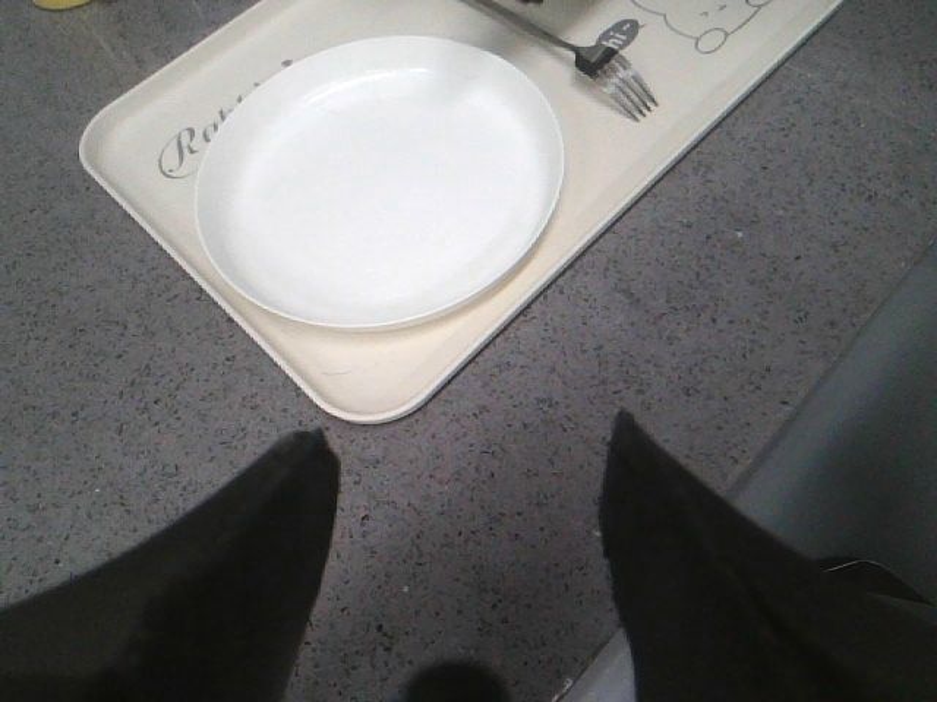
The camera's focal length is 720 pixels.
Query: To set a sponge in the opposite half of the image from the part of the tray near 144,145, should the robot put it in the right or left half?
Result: right
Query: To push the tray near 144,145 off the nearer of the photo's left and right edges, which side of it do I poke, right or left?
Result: right
